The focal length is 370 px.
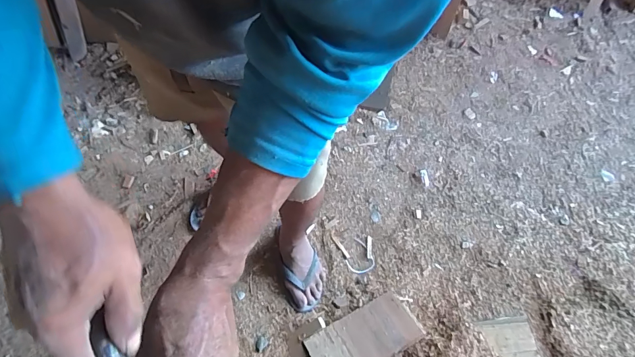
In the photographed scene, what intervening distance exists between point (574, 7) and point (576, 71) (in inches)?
13.72

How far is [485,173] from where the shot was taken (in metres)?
1.214

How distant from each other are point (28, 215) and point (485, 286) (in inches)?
42.57

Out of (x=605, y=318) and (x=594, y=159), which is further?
(x=594, y=159)

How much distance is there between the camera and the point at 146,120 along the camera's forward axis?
1235 millimetres

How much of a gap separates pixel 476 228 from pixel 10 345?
1.298 metres

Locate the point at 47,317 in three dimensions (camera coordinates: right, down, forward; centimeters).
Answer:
(-16.5, 8.4, 22.3)

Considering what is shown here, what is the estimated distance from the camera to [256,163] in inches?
11.60

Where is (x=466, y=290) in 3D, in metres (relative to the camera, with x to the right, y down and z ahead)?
(0.412, 0.311, 1.035)

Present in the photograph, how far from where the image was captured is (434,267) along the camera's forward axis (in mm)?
1074

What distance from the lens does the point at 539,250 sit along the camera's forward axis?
1.110 metres

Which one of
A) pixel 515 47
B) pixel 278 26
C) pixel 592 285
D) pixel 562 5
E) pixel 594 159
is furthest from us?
pixel 562 5

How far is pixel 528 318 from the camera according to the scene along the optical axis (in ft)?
3.288

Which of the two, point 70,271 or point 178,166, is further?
point 178,166

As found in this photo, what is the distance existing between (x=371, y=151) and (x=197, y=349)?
1005mm

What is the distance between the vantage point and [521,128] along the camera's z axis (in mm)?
1308

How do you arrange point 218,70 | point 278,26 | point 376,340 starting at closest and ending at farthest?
point 278,26 < point 218,70 < point 376,340

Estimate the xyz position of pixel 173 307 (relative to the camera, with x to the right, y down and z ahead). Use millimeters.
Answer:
(-119, 107, 306)

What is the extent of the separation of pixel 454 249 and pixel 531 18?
104.9 cm

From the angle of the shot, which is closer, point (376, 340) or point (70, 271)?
point (70, 271)

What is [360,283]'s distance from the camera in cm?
104.0

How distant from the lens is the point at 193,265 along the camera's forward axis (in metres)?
0.313

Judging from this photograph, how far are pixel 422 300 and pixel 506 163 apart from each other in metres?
0.553
